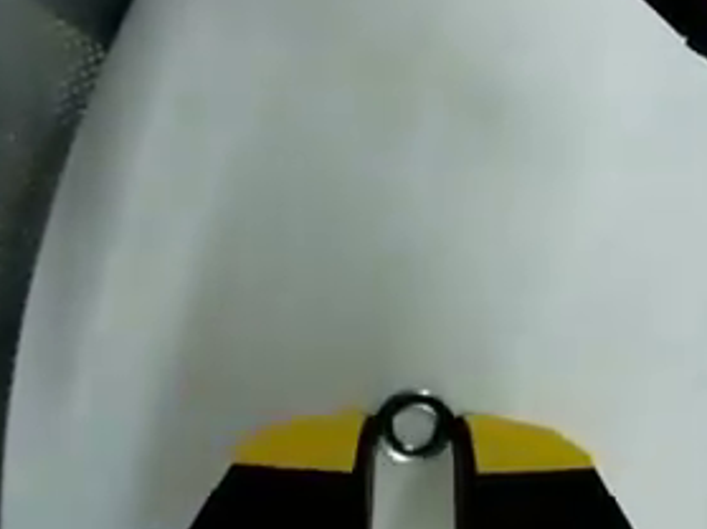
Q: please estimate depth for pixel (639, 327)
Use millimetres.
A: Maybe 126 millimetres.
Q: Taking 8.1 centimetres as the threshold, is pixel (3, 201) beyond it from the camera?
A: yes
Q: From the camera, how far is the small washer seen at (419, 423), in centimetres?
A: 12.8 centimetres, roughly.
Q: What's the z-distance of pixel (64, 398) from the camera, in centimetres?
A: Estimated at 13.6 centimetres.
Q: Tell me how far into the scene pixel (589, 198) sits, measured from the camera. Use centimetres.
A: I'd estimate 12.9 centimetres.
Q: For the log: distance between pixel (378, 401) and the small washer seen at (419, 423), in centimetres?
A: My estimate is 1.1 centimetres.
